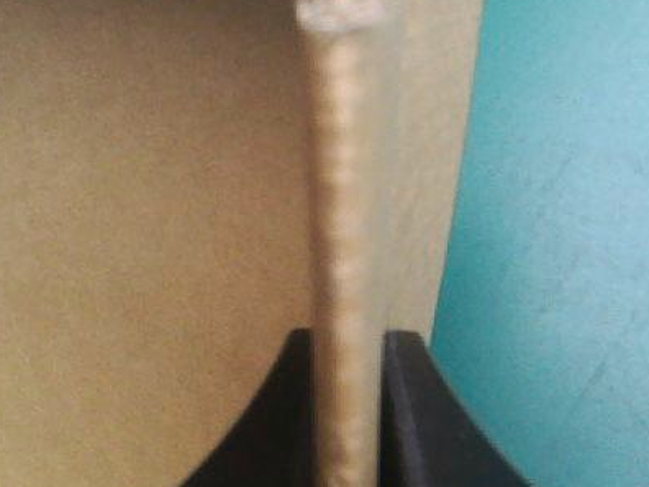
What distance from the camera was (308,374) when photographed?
0.10 m

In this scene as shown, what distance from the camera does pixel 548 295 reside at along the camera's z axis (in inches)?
11.27

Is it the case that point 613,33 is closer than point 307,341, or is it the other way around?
point 307,341

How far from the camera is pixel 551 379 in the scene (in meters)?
0.28

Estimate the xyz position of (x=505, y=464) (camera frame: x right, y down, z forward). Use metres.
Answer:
(0.019, 0.023, 0.086)

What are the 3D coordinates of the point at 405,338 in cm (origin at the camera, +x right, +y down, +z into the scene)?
(1.2, 1.3, 11.6)

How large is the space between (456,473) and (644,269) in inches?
8.66

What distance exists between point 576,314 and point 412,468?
21.4 cm

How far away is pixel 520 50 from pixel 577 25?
0.02 m

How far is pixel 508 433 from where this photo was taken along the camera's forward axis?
0.926 ft

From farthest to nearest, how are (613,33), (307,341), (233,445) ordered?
1. (613,33)
2. (307,341)
3. (233,445)

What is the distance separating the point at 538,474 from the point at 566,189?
0.324 feet

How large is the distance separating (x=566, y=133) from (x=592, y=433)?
0.346 ft

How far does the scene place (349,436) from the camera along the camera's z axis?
3.78 inches

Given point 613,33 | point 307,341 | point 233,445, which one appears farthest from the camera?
point 613,33

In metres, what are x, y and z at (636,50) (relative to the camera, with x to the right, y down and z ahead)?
(0.116, -0.072, 0.295)

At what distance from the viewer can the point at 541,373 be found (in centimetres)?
28.2

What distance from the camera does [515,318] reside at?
28.8 centimetres

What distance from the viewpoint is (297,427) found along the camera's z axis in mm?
92

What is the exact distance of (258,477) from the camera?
0.268 feet

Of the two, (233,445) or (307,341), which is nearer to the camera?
(233,445)

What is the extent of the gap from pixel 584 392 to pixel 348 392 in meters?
0.20
